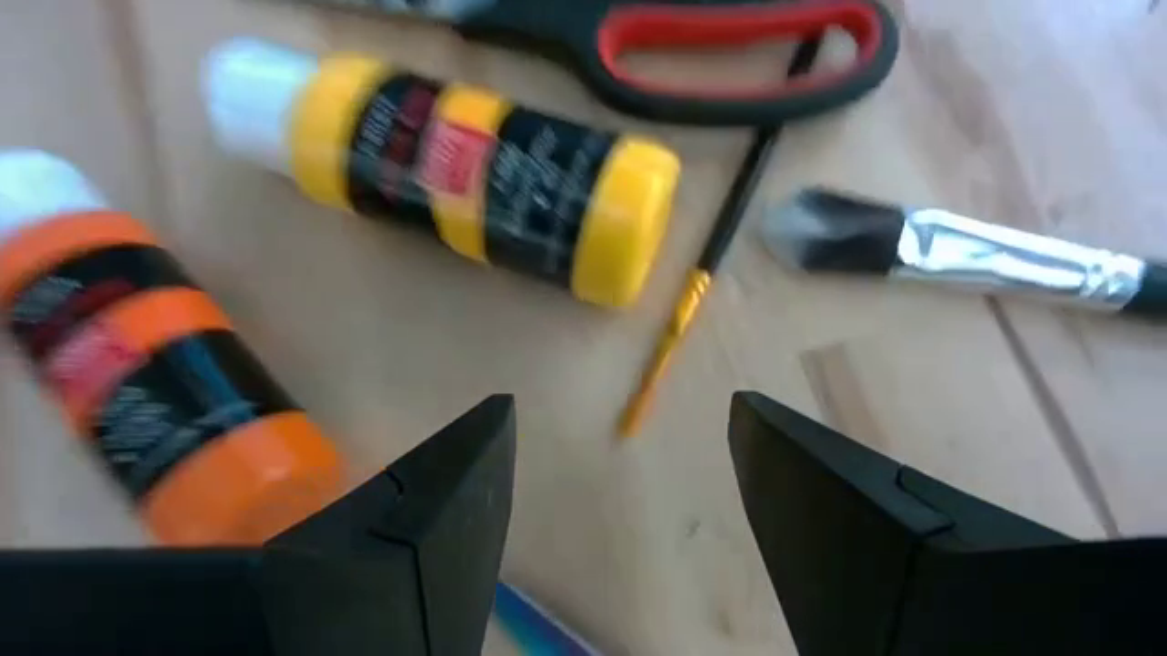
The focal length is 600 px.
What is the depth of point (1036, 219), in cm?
13.3
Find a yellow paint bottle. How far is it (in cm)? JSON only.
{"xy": [540, 192], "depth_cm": 11.1}
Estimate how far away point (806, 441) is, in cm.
8.7
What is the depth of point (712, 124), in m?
0.140
